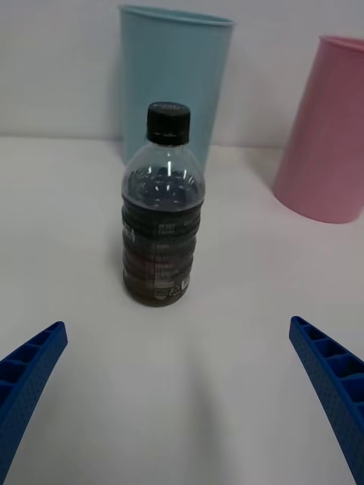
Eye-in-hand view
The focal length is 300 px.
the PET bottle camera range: 9in.
